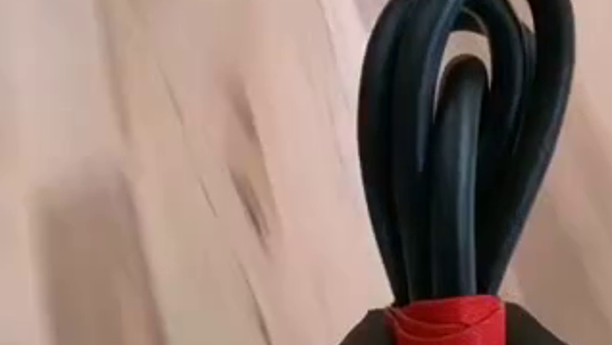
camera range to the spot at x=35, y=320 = 23.4 cm.
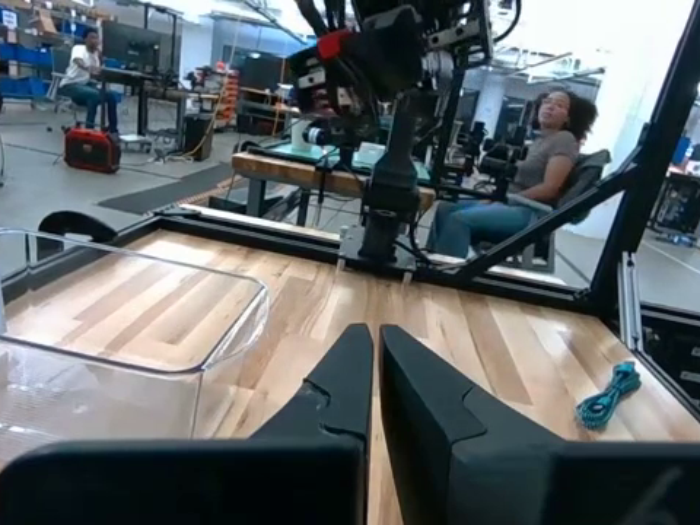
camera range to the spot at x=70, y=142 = 410.3 cm.
